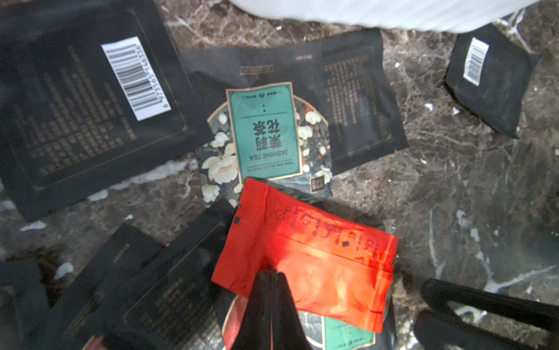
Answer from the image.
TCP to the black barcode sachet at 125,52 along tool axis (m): 0.05
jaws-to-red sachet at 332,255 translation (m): right 0.03, then up 0.00, then forward 0.01
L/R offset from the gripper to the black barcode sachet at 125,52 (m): left 0.07
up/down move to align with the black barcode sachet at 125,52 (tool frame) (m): up 0.09
